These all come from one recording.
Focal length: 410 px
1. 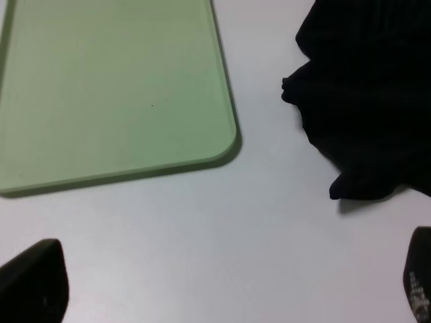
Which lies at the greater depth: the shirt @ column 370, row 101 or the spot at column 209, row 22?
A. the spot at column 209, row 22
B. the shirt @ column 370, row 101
A
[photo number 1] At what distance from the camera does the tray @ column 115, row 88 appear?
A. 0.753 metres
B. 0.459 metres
B
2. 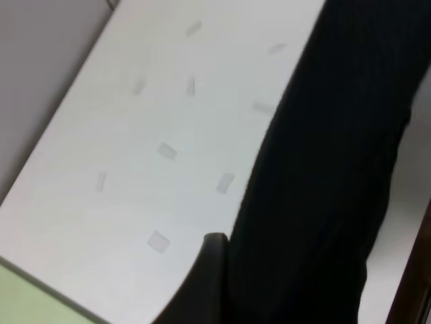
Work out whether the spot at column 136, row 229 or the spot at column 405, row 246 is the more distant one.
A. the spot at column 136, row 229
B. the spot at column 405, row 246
A
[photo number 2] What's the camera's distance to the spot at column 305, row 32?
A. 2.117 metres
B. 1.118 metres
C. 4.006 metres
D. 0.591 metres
D
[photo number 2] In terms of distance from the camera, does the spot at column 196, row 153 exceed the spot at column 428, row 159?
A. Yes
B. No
A
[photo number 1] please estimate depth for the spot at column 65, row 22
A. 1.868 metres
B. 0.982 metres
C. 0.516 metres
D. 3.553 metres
C
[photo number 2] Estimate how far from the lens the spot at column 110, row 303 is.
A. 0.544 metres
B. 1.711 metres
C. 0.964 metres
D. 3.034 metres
A
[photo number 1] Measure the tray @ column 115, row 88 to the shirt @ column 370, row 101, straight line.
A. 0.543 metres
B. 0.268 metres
B
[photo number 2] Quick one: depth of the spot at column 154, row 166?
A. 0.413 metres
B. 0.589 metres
B
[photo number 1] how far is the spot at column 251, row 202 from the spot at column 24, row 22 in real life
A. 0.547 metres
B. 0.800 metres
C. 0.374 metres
C
